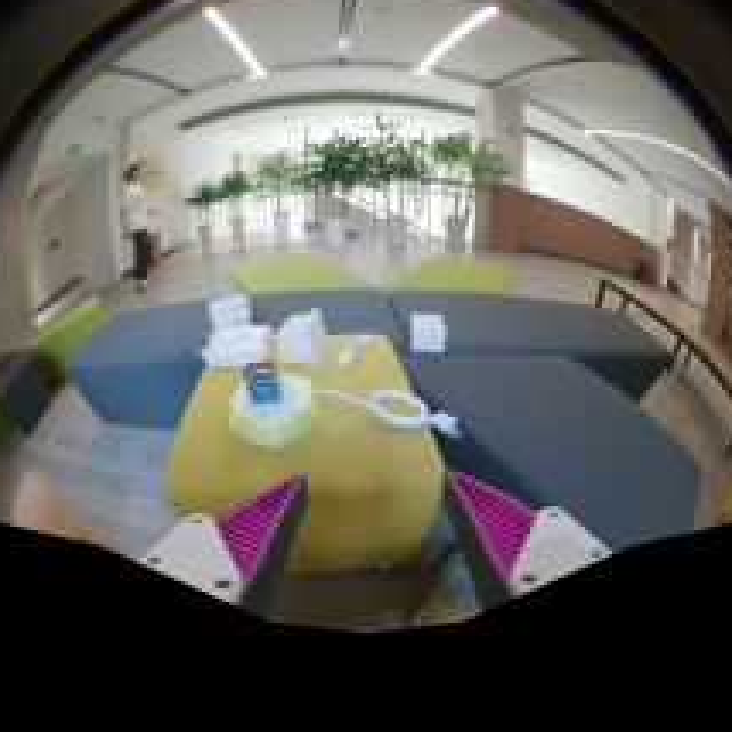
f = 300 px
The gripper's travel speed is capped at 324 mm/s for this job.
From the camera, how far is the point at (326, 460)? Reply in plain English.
About 0.39 m.
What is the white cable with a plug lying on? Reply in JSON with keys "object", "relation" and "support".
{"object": "white cable with a plug", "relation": "on", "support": "yellow seat or table"}
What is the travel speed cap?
The travel speed is capped at 324 mm/s.
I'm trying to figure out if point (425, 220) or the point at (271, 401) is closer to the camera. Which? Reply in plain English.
Looks like the point at (271, 401).
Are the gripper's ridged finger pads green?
No, the ridged finger pads are pink-purple.
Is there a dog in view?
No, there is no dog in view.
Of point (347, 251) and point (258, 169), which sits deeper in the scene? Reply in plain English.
Point (258, 169).
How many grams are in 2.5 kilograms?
There are 2,500 grams in 2.5 kilograms.
